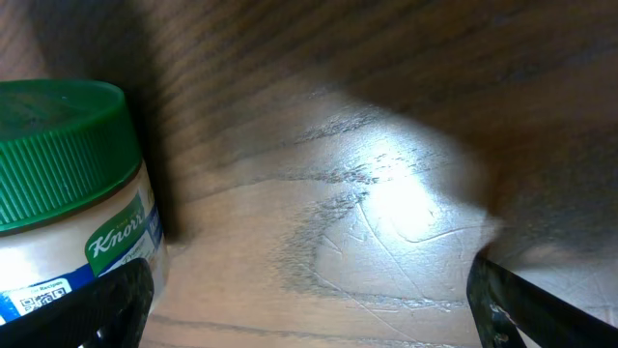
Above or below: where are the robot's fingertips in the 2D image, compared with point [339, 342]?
above
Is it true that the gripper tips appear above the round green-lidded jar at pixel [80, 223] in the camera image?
no
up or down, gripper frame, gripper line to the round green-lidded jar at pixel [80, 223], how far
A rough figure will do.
up 1 in
